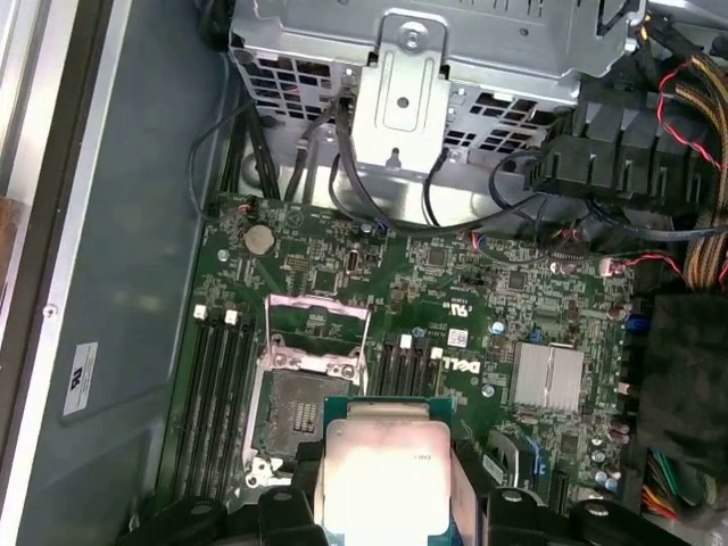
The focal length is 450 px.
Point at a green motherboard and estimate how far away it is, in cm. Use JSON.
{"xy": [516, 341], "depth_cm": 31.3}
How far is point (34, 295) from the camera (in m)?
0.158
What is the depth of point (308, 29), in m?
0.240
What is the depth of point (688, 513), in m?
0.262
